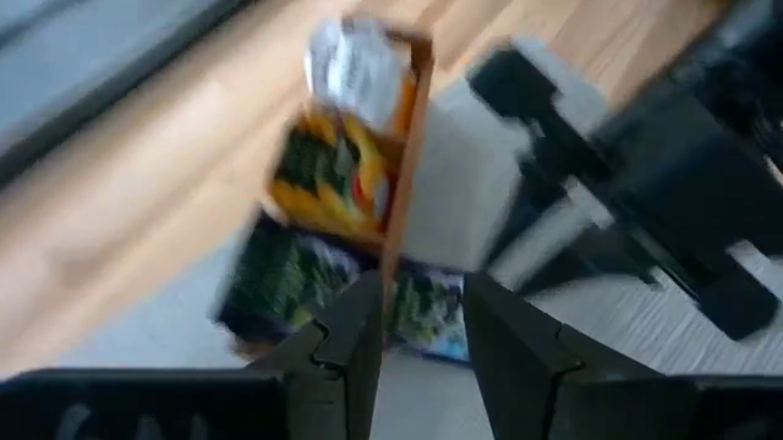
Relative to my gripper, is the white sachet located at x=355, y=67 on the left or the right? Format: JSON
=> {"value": "left"}
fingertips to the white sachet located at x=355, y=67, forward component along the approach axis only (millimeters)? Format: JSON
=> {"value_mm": 197}
